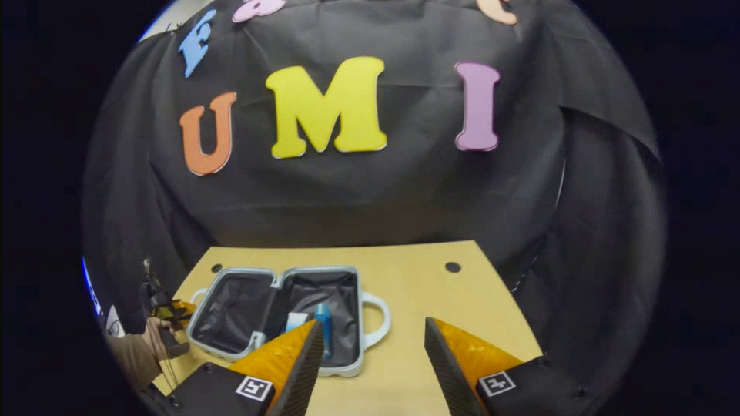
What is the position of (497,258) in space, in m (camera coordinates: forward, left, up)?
(0.993, -0.562, -0.234)

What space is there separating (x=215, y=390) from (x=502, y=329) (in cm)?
68.5

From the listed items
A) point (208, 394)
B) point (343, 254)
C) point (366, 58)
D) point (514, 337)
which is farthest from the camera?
point (343, 254)

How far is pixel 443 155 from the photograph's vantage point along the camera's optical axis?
2.606 ft

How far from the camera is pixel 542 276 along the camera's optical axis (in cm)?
98.4

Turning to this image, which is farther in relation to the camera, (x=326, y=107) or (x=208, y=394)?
(x=326, y=107)

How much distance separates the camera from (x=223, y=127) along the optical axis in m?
0.776

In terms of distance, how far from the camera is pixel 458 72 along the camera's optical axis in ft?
2.213

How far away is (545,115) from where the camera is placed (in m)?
0.744

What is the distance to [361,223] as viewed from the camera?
89.5 cm

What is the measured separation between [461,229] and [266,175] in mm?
754

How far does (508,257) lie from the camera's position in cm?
99.6

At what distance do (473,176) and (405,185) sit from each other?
247mm

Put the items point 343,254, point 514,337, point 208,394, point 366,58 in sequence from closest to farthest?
1. point 208,394
2. point 514,337
3. point 366,58
4. point 343,254

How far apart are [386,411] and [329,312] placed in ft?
1.042

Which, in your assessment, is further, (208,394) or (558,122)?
(558,122)

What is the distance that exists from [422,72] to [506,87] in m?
0.304

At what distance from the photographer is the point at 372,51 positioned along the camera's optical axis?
0.660m

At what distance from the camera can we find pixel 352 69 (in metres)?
0.682

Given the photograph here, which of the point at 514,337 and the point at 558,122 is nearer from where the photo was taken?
the point at 514,337

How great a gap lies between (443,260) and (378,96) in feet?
2.141

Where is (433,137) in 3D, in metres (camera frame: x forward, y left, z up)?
(0.765, -0.199, 0.260)

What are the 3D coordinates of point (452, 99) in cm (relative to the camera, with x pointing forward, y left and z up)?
(71.2, -25.7, 39.9)
